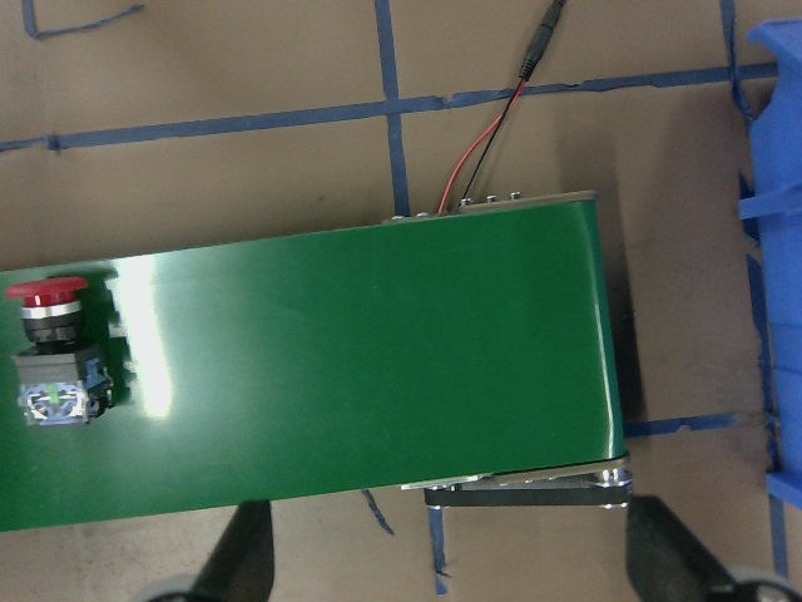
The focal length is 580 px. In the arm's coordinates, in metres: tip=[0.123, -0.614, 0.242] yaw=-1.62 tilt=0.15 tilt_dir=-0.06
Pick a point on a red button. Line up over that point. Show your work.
Red button: pixel (54, 291)
Going straight down, the gripper lands at: (425, 413)
Error right in the picture ≈ -0.207 m
Error up in the picture ≈ 0.074 m
Picture right, in the arm's axes = (cos(yaw), sin(yaw)) = (cos(-1.62), sin(-1.62)) = (-0.049, -0.999)
Picture up, in the arm's axes = (-sin(yaw), cos(yaw)) = (0.999, -0.049)
Move = error right × picture right + error up × picture up = -0.207 × (-0.049, -0.999) + 0.074 × (0.999, -0.049) = (0.084, 0.203) m
New position = tip + move = (0.123, -0.614) + (0.084, 0.203) = (0.207, -0.411) m
Distance to move = √(0.084² + 0.203²) = 0.220 m
Already lined up (within 0.02 m)? 0.220 ≥ 0.02, so no
